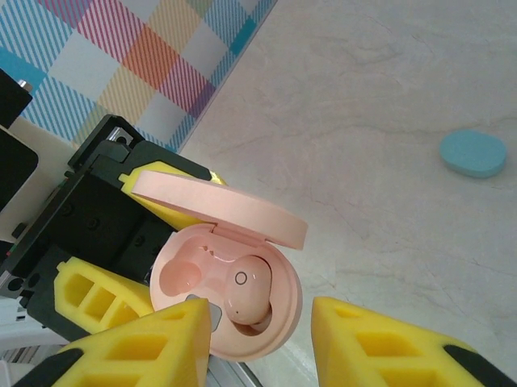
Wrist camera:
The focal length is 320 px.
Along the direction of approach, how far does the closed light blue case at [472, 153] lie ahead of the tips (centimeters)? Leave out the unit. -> 23.8
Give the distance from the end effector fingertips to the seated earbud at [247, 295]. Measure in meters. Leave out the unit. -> 0.008
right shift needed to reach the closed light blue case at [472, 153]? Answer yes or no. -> yes
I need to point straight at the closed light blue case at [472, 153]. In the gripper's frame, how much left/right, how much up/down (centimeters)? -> right: 21.8; down: 3.1
